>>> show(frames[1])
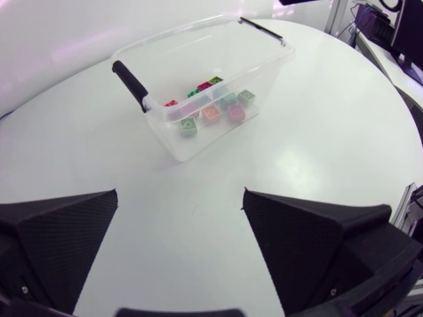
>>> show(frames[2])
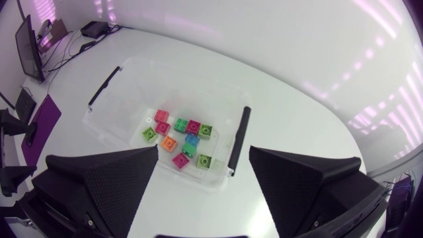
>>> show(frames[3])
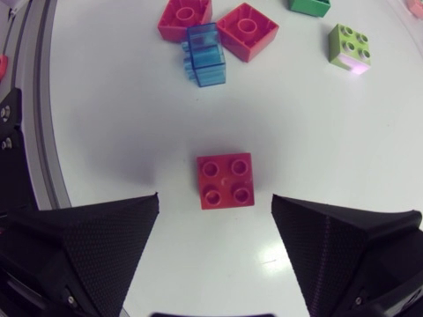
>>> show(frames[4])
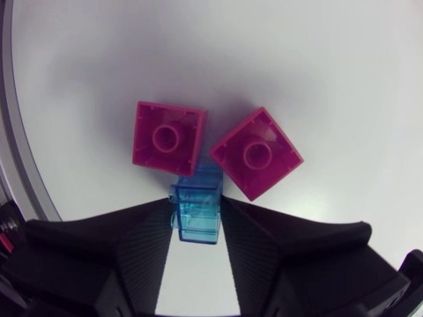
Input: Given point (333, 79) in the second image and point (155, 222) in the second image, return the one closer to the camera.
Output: point (155, 222) in the second image
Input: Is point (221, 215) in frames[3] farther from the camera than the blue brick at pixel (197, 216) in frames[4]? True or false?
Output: true
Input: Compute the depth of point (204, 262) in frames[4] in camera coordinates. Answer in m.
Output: 0.135 m
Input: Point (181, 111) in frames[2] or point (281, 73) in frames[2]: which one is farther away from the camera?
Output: point (281, 73) in frames[2]
